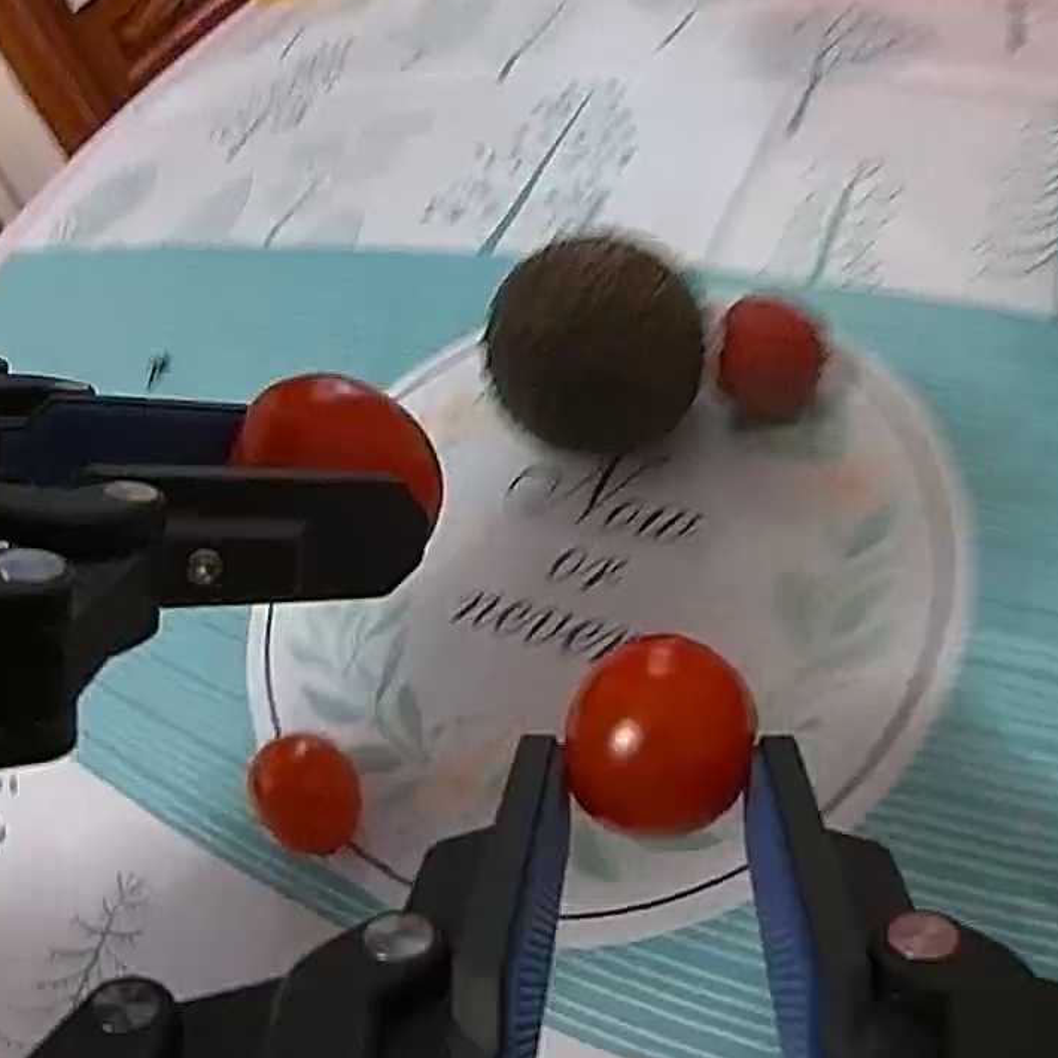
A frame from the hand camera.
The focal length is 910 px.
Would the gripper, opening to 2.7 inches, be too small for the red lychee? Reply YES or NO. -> NO
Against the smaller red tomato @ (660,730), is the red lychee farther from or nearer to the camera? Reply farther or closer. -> Farther
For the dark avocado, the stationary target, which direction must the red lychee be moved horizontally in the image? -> Left
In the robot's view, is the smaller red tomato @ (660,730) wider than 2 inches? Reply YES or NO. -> NO
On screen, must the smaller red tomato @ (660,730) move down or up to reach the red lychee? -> Up
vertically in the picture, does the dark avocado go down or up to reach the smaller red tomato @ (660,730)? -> Down
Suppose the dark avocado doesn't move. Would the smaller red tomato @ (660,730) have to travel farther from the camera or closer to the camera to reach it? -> Farther
